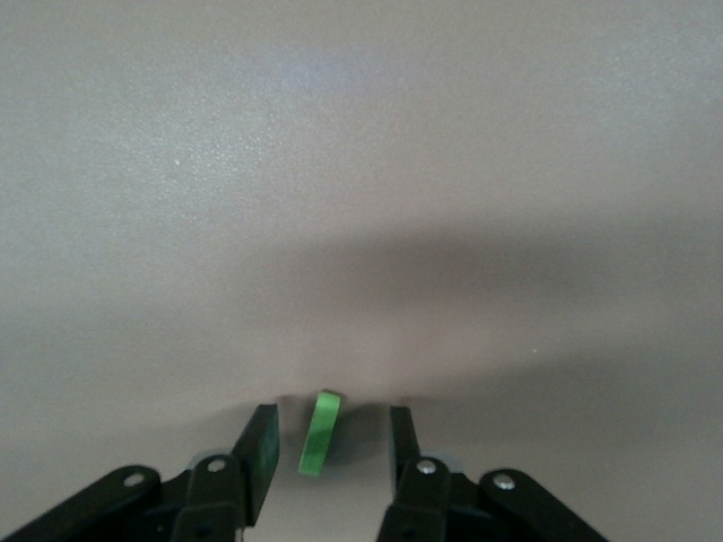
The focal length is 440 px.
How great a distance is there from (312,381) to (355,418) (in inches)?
0.87

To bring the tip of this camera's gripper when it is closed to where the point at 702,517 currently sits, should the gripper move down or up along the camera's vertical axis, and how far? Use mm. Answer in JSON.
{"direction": "down", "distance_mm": 37}

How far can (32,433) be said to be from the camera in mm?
170

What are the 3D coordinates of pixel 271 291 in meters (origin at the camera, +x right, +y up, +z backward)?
(-0.034, -0.007, -0.161)

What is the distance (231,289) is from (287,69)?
0.263 feet

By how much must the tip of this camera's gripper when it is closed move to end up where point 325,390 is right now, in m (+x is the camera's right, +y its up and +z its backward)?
(-0.004, 0.015, -0.002)

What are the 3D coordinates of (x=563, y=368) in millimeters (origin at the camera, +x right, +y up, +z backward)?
(74, -36, -163)

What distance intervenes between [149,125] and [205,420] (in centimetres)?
11.1

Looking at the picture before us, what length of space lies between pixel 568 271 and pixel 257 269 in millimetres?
113

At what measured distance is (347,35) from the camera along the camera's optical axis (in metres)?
0.148

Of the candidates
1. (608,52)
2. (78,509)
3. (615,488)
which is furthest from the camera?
(615,488)

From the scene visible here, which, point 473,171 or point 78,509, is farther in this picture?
point 473,171

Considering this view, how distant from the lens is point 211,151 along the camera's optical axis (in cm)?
15.4

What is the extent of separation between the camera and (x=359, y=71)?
0.149 meters

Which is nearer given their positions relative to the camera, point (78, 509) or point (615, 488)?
point (78, 509)

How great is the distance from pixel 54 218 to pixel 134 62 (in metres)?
0.063

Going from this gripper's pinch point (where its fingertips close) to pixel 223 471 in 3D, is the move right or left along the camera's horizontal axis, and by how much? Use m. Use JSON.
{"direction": "left", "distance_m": 0.026}

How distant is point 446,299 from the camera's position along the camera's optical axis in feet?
0.525

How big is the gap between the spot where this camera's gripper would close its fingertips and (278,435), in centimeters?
2.2

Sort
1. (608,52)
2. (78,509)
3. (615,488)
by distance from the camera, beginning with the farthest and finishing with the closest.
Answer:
(615,488)
(608,52)
(78,509)

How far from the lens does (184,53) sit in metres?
0.149

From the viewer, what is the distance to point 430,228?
6.16 inches

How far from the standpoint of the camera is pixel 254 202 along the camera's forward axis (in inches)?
6.15

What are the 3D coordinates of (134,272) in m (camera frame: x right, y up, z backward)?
(-0.085, 0.000, -0.161)

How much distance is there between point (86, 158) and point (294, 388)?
0.369ft

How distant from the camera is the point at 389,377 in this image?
0.165m
